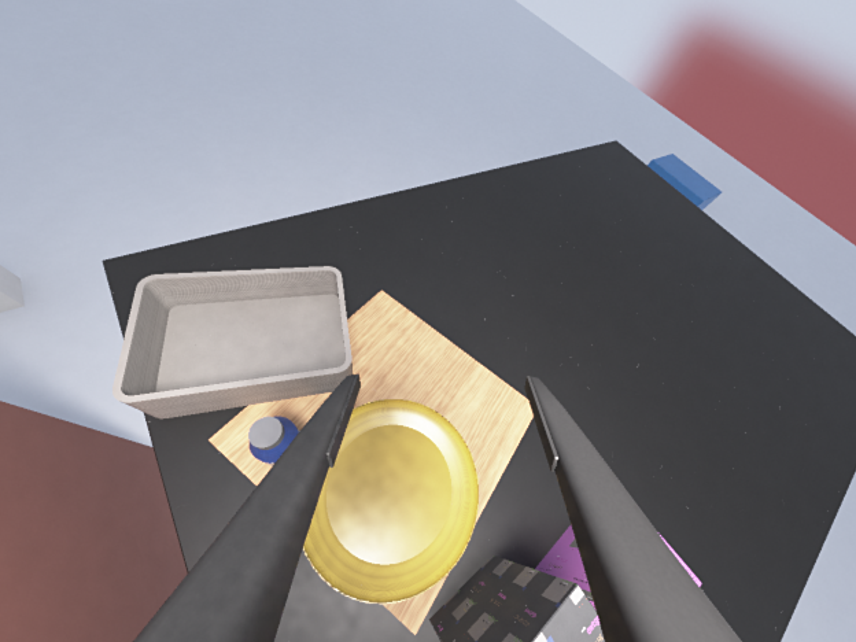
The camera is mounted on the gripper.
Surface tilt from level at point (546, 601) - 90 degrees
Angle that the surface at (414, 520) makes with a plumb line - 90 degrees
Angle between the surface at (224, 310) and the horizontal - 0 degrees
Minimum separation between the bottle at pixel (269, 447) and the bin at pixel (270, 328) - 0.043 metres
